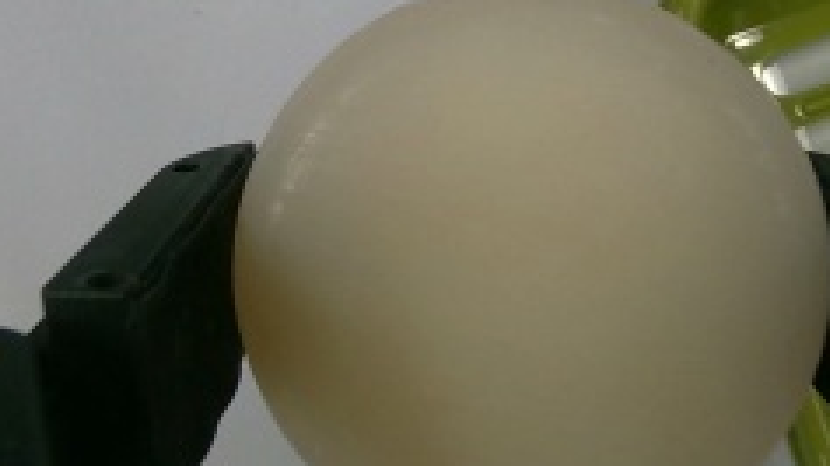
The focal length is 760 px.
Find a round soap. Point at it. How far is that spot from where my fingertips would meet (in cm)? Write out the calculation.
Where the fingertips would meet: at (500, 177), depth ≈ 11.2 cm
Round soap: at (537, 268), depth ≈ 7.2 cm
Ahead = object depth − fingertip depth = 7.2 − 11.2 = -4.0 cm
Right of the fingertips ≈ 0.0 cm
Down from the fingertips ≈ 0.6 cm
Straight-line distance = √(ahead² + right² + down²) = √((-4.0)² + 0.0² + 0.6²) = 4.0 cm
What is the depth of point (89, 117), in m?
0.191
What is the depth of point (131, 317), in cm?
6.3
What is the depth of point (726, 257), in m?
0.074
